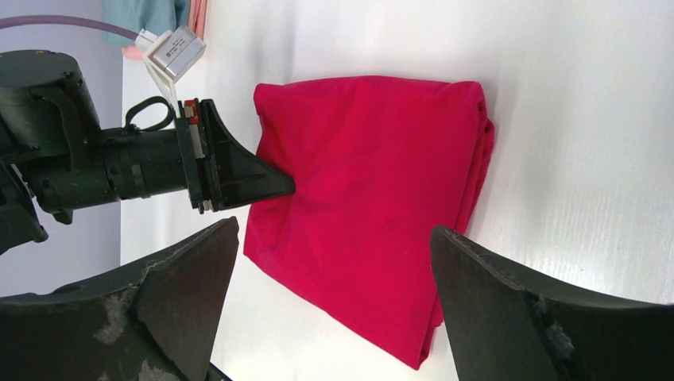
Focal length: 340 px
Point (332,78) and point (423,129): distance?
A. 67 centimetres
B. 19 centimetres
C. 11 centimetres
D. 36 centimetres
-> C
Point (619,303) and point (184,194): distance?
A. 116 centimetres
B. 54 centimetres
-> B
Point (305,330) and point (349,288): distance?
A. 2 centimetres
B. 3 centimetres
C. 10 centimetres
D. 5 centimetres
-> C
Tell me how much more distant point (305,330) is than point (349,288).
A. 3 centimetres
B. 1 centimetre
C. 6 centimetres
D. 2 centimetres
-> C
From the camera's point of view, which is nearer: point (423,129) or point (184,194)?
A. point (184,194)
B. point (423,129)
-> B
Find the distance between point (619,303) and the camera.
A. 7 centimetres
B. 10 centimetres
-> A
